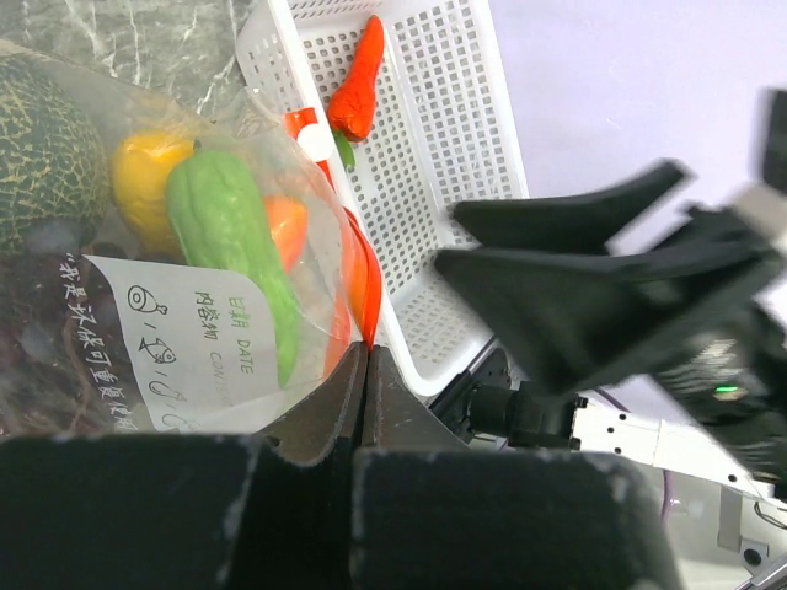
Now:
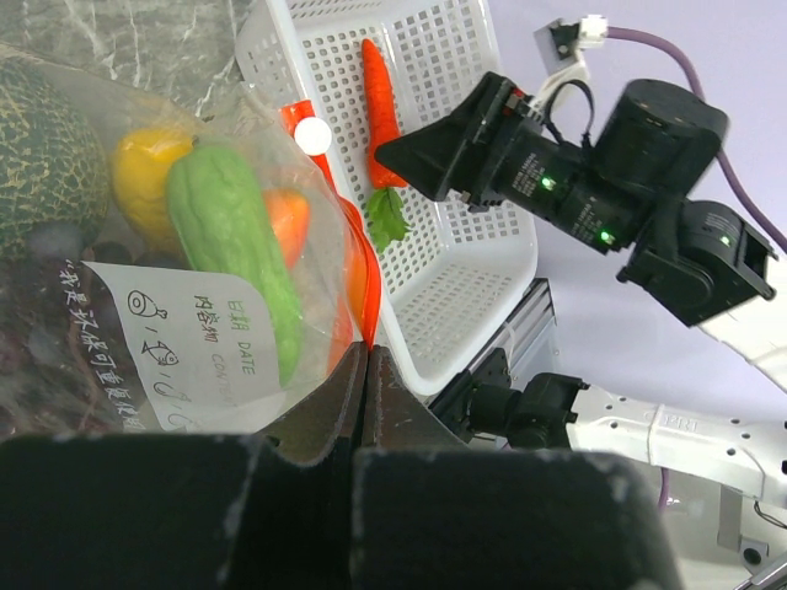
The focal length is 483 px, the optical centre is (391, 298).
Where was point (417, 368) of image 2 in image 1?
[417, 368]
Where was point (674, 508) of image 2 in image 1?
[674, 509]
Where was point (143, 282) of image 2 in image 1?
[144, 276]
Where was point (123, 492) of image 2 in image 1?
on the gripper
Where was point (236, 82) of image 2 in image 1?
[238, 84]
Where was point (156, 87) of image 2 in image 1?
[157, 87]
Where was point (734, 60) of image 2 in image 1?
[734, 62]
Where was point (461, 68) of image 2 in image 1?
[462, 69]
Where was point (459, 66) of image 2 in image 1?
[459, 67]
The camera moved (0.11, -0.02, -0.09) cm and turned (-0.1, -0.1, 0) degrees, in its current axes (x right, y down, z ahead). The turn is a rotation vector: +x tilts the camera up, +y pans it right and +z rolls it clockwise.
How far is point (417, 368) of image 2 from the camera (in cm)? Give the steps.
In image 1: (417, 368)
Lens distortion: small
Corrected for the turn = (417, 368) rotated by (0.1, 0.1, 0) degrees = (418, 367)
Shift in x = 418 − 417 = 1 px, too small to triangulate
Estimated depth ≈ 42.0 cm
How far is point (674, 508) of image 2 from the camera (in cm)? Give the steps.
In image 1: (674, 509)
Lens distortion: small
Corrected for the turn = (674, 509) rotated by (0.1, 0.1, 0) degrees = (675, 508)
Shift in x = 675 − 674 = 1 px, too small to triangulate
Estimated depth ≈ 80.9 cm
